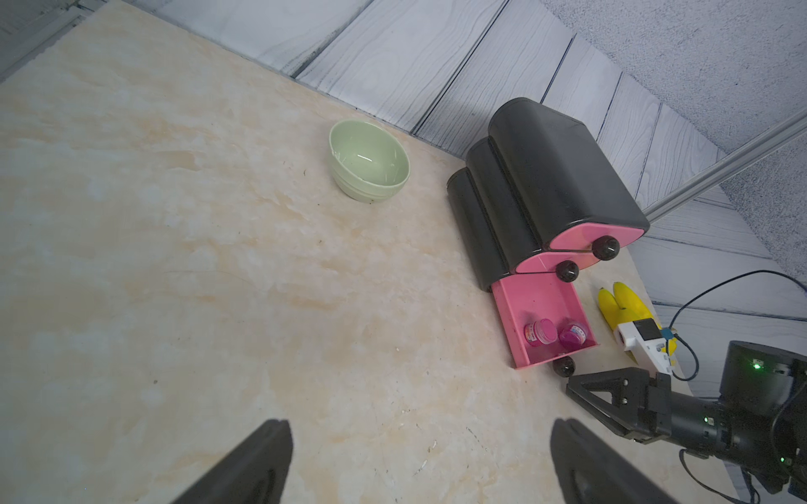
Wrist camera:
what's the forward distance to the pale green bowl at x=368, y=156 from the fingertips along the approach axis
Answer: About 14.6 in.
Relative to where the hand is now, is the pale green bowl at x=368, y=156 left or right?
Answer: Left.
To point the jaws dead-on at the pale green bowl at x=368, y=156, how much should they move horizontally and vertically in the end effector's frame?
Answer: Left by 2.5 in; up by 1.3 in.
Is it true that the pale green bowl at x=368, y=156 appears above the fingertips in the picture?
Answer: Yes.
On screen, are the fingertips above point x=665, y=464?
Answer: Yes.
